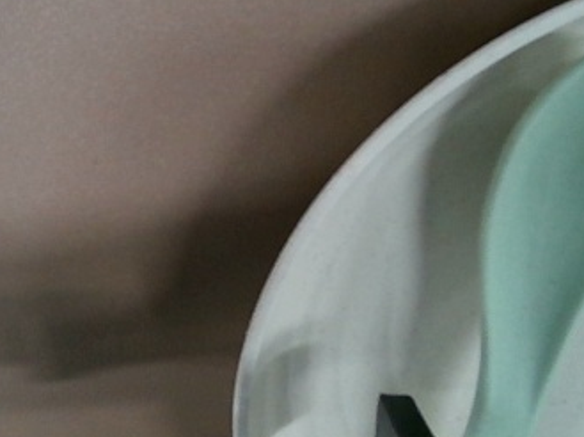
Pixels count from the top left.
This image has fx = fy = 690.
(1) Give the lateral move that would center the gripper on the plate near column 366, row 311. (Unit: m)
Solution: right 0.046 metres
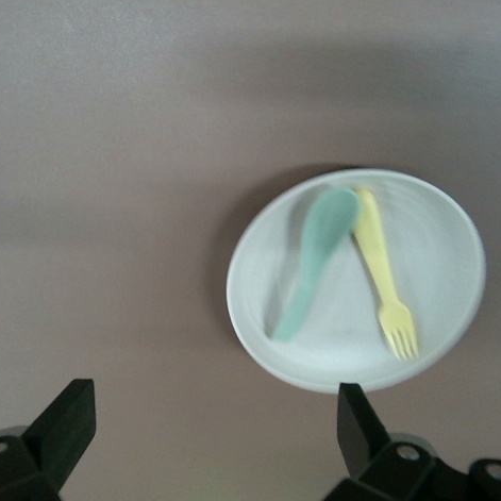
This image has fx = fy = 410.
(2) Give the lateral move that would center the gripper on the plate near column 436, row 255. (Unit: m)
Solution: right 0.167 metres
